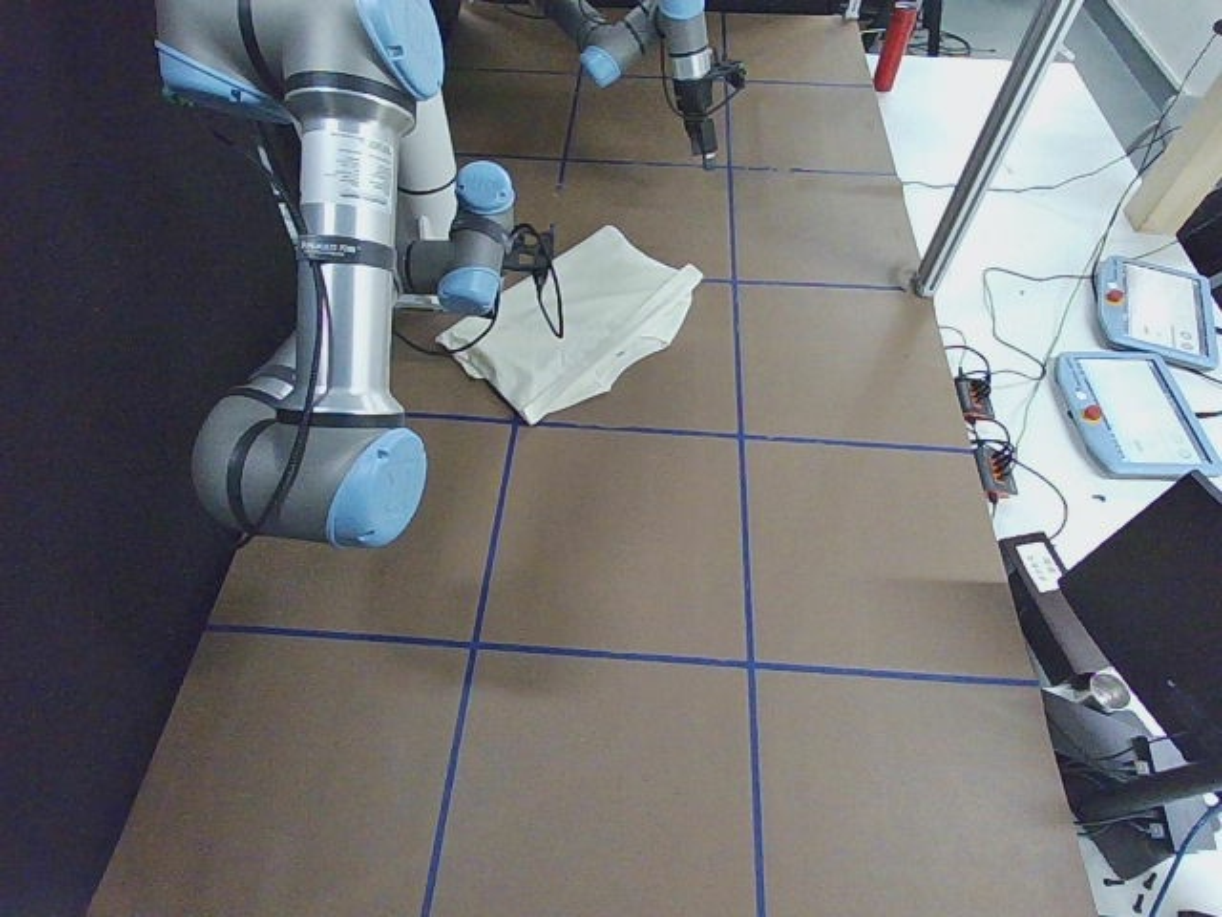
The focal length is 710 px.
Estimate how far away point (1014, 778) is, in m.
0.92
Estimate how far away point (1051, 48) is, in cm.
102.4
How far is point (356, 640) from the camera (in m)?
1.02
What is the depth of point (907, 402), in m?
1.28
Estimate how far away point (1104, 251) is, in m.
1.65
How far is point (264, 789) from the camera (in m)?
0.91
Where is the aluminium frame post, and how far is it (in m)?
(1032, 60), 1.046 m
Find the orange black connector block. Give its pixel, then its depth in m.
(974, 394), 1.374 m
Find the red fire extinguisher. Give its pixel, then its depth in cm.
(898, 31), 195.8 cm
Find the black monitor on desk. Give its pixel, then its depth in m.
(1148, 595), 0.868 m
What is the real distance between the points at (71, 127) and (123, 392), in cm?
30.6
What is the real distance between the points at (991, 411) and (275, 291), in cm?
136.6
